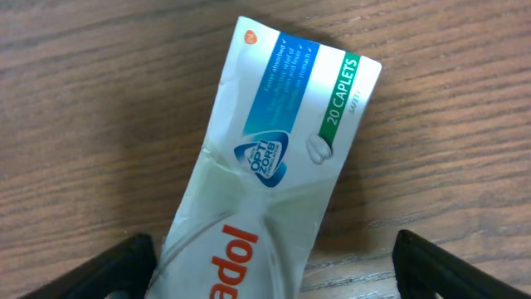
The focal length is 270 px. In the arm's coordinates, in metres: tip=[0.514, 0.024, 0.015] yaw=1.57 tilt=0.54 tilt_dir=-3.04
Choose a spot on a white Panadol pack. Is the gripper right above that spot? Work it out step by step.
White Panadol pack: at (297, 83)
Spot straight below the gripper: (264, 245)
Error right in the image ~ 0.012 m
Error up in the image ~ 0.057 m
Image right, in the arm's axes = (cos(yaw), sin(yaw)) = (cos(1.57), sin(1.57)) = (0.001, 1.000)
Image up, in the arm's axes = (-sin(yaw), cos(yaw)) = (-1.000, 0.001)
Move = error right * image right + error up * image up = 0.012 * (0.001, 1.000) + 0.057 * (-1.000, 0.001) = (-0.057, 0.012) m
Target = tip + move = (0.514, 0.024) + (-0.057, 0.012) = (0.457, 0.036) m
Length of the move = sqrt((-0.057)**2 + 0.012**2) = 0.058 m
Lined up (within 0.02 m)? 0.058 >= 0.02, so no
